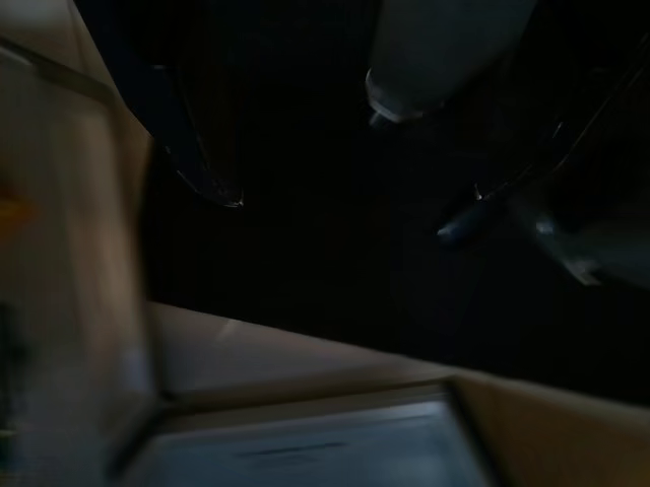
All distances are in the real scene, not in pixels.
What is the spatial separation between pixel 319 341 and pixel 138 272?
0.333 meters

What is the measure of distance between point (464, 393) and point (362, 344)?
19.9 centimetres

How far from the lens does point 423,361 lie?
27.99 inches

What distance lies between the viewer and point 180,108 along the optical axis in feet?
0.233

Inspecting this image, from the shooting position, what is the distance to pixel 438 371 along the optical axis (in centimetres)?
71.1

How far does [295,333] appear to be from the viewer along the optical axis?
725mm

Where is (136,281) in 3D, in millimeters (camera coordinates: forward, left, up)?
(685, 315, -47)

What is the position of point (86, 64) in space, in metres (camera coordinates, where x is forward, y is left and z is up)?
(0.680, 0.398, 0.318)

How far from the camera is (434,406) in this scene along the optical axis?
0.650 m

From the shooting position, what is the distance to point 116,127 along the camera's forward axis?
0.678 metres

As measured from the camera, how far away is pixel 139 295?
69.0 cm

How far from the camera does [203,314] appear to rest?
0.739 m

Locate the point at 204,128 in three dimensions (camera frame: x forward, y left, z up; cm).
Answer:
(7.6, 2.2, 2.4)

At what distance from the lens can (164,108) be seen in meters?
0.072

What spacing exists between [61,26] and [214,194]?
2.572 feet
